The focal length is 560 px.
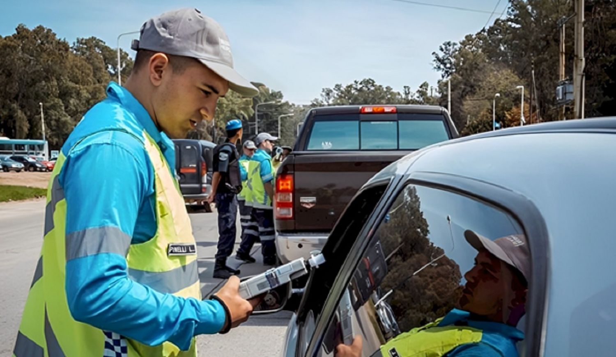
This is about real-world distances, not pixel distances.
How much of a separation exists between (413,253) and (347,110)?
6016 mm

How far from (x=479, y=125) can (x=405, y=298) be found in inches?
2578

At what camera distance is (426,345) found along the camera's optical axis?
3.80 feet

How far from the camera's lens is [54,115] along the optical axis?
66125mm

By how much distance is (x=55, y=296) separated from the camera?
1.55 m

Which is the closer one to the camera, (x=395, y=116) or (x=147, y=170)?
(x=147, y=170)

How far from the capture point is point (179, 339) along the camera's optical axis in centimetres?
151

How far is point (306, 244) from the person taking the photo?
5.61 metres

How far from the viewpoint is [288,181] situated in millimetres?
5641

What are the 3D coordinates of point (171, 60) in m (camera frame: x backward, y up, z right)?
(-1.66, 0.35, -0.40)

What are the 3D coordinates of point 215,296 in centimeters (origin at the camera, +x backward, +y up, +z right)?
(-166, -35, -27)

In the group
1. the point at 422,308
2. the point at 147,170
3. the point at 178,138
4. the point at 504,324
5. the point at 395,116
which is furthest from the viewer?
the point at 395,116

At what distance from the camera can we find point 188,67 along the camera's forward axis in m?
1.67

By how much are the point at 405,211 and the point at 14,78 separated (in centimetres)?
7129

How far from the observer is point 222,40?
1.74 m

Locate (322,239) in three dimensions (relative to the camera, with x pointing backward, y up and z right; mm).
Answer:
(-5656, -615, 146)

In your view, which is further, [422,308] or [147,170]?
[147,170]

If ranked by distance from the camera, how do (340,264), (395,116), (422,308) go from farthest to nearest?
(395,116) → (340,264) → (422,308)

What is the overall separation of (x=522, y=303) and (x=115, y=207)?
96cm

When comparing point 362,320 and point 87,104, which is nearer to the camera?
point 362,320

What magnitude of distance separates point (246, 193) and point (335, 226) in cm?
567

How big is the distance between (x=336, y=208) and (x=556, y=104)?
14166mm

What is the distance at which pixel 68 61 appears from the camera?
222 ft
